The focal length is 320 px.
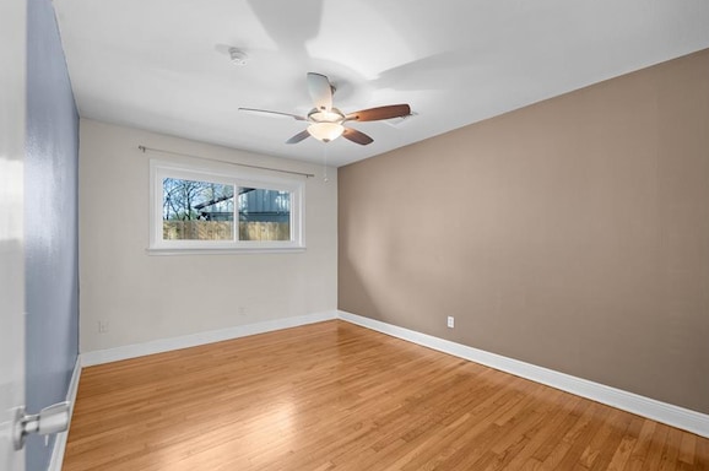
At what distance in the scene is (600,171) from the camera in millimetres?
2510

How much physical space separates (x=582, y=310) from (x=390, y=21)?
2526 mm

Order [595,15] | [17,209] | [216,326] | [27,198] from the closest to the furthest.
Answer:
[17,209]
[27,198]
[595,15]
[216,326]

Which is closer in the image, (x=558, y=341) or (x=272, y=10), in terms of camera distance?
(x=272, y=10)

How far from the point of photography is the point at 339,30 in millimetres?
1862

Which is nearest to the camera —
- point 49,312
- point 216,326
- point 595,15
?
point 49,312

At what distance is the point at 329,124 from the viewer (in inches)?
94.6

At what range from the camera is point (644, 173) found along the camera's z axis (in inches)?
91.2

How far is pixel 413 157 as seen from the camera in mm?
3940

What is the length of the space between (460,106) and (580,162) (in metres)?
1.07

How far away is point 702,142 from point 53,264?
383 centimetres

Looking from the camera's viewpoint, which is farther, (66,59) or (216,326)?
(216,326)

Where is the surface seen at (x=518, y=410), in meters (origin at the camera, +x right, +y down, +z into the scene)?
(1.19, 1.27, 2.33)

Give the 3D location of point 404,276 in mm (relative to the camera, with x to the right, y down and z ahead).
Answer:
(616, 519, 4016)

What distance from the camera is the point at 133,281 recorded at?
3.26m

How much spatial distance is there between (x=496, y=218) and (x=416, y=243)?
1.01m

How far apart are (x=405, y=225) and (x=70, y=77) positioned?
3.36m

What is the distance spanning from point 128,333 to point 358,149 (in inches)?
129

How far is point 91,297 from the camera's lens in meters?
3.01

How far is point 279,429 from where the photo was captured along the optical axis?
2.04 m

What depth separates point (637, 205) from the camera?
92.2 inches

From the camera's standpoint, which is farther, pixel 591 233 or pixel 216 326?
pixel 216 326

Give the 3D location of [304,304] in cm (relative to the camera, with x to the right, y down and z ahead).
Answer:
(-73, 101, 462)
